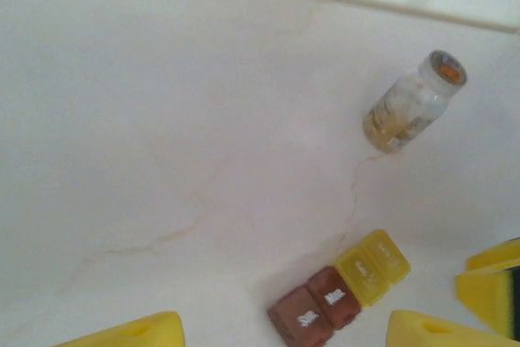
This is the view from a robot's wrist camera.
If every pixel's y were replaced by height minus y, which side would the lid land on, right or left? Right.
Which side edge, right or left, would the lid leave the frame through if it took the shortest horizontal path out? Right.
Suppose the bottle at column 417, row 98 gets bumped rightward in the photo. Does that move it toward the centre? No.
